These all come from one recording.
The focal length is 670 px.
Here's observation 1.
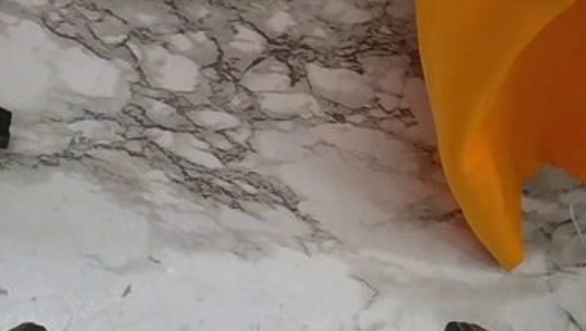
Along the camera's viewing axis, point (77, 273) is 30.5cm out.
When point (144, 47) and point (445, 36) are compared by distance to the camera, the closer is point (445, 36).
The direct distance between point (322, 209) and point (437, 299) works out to 7.9cm.
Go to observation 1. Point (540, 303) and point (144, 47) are 25.8cm apart.
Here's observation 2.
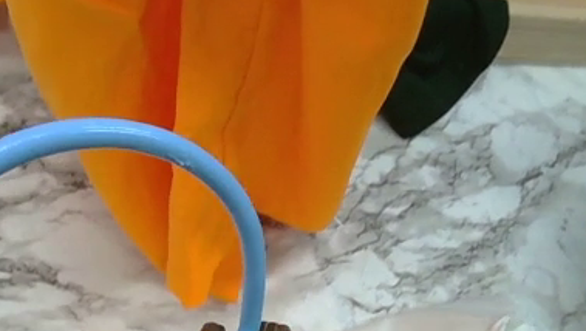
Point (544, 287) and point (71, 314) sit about 31.4cm from each other.
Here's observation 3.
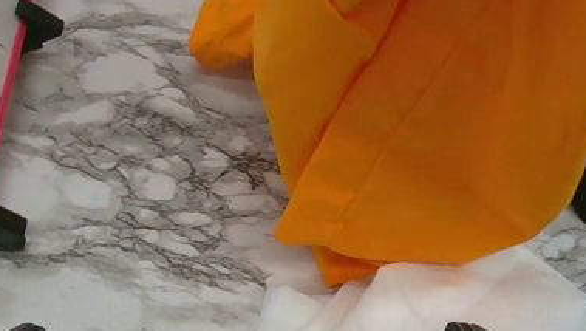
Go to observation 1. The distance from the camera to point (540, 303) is 37.3cm.
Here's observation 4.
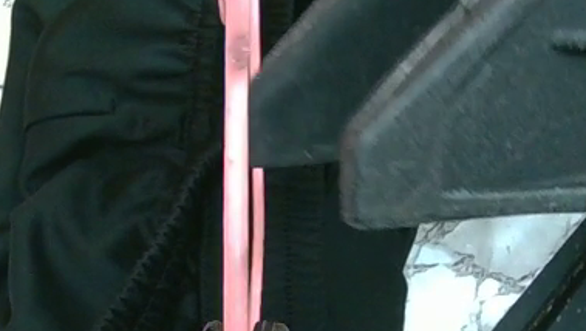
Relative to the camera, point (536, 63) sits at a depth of 9.2cm.
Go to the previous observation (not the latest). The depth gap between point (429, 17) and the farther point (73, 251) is 10.8cm.
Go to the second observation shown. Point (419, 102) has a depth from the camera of 48.6cm.
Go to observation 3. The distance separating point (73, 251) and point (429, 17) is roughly 24.2cm.
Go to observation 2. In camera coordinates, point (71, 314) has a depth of 33.7cm.
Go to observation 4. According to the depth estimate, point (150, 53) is 27.7cm from the camera.
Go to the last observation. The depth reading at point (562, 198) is 9.8cm.
